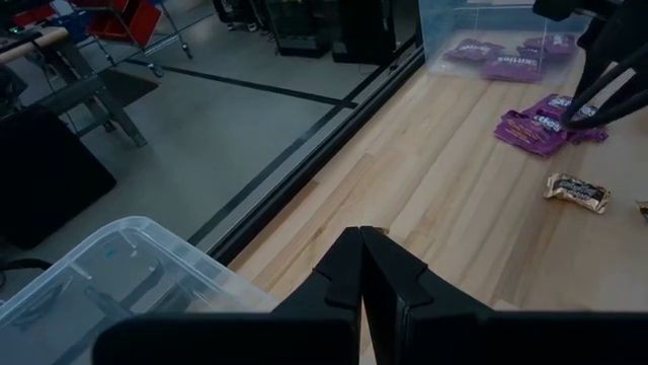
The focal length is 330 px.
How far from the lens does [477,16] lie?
0.459 metres

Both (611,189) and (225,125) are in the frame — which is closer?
(611,189)

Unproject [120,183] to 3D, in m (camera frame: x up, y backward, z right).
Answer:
(0.015, -2.125, -1.340)

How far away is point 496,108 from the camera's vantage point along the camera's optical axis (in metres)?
0.459

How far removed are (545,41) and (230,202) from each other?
5.144ft

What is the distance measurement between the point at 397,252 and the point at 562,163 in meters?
0.375

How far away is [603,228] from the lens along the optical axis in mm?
299

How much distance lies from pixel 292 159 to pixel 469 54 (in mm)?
1446

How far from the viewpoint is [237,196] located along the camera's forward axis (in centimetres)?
177.1

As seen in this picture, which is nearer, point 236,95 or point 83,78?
point 83,78

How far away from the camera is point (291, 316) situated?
0.035m

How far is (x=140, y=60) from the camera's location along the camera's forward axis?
3.704m

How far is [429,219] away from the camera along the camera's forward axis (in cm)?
35.2

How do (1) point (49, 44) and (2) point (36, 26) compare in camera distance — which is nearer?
(1) point (49, 44)

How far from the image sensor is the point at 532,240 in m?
0.308

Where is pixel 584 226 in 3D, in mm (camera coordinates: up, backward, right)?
(-39, -305, 243)

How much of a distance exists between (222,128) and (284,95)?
0.518 metres

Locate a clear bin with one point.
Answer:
(111, 274)
